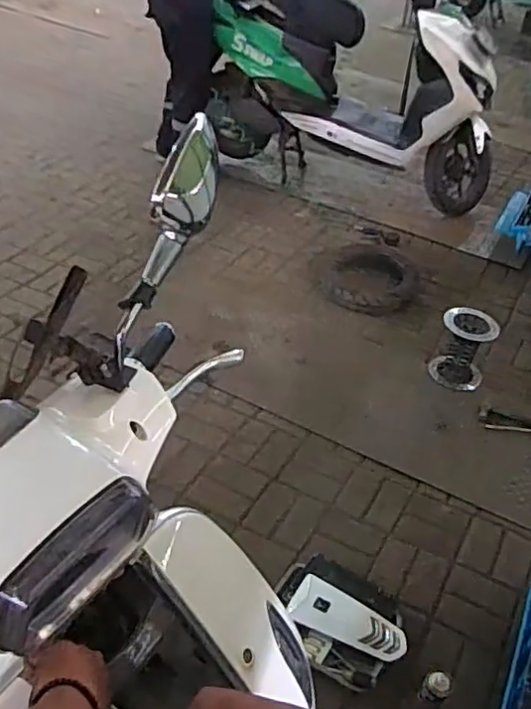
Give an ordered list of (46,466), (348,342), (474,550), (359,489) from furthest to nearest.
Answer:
(348,342) → (359,489) → (474,550) → (46,466)

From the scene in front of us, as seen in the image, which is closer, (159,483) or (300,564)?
(300,564)

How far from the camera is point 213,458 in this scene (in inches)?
82.46

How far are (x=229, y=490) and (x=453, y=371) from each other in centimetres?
104.9

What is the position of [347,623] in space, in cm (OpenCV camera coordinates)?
(21.9, 71.3, 151.0)

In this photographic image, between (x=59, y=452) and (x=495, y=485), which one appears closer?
(x=59, y=452)

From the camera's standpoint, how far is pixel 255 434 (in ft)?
6.970

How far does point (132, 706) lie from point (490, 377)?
2306mm

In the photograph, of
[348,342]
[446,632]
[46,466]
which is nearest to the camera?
[46,466]

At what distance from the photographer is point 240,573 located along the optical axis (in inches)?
29.62

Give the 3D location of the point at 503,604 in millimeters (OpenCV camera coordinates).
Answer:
(682, 712, 1601)

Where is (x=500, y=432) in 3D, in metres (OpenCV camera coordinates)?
(0.894, 0.298, 2.224)

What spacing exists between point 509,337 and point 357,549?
1.429 metres

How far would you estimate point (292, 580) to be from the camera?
64.75 inches

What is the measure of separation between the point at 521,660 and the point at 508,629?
158mm

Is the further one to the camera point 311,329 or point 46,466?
point 311,329

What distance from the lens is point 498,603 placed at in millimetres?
1607

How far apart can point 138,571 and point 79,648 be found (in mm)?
130

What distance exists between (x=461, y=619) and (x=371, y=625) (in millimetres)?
293

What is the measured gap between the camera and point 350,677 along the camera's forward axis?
55.32 inches

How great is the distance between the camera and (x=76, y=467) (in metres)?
0.596

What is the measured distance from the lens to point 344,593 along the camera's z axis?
1.541 meters

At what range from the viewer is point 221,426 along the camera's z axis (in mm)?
2192
